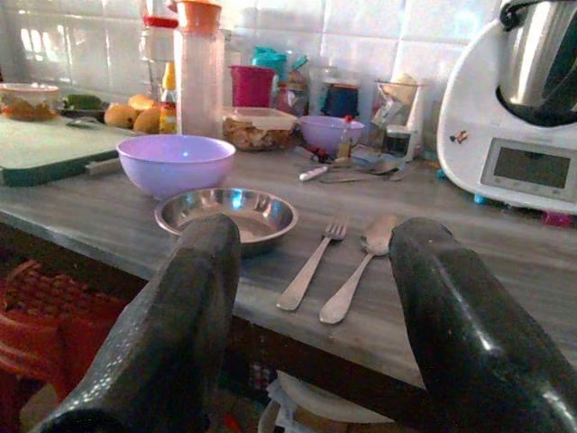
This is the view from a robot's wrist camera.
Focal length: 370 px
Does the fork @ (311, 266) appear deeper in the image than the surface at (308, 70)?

Nope

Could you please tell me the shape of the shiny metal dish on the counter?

The metal dish is round and shallow.

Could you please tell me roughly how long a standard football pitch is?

About 105 metres

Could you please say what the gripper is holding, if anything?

The gripper is not holding anything; its fingers are open.

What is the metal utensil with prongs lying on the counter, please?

A fork

